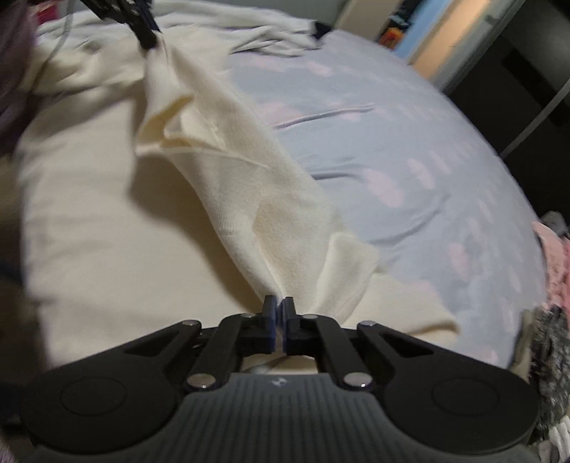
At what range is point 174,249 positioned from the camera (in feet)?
0.66

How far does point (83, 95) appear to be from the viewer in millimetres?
223

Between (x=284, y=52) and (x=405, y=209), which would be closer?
(x=405, y=209)

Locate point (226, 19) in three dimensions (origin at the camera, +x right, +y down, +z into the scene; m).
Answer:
(-0.108, -0.444, 0.390)

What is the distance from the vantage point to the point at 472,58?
1377mm

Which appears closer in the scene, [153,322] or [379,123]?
[153,322]

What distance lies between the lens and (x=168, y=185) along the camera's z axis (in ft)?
0.73

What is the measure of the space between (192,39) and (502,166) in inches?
57.14

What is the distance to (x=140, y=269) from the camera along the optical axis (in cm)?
18.4

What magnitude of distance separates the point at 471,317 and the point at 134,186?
45.6 cm

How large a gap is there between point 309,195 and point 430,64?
3.82m

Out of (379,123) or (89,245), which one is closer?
(89,245)

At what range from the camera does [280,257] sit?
0.543ft

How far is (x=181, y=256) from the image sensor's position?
202mm

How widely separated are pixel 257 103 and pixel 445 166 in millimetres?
457

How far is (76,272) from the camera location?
16.0 centimetres

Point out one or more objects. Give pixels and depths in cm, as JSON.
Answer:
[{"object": "bed sheet", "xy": [409, 152], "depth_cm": 45.4}, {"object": "white garment", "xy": [249, 32], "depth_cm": 40.2}, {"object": "cream knitted sweater", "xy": [93, 228], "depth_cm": 18.0}]

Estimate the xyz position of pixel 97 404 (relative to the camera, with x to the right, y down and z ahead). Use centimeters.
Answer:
(-4.1, 3.7, 4.1)
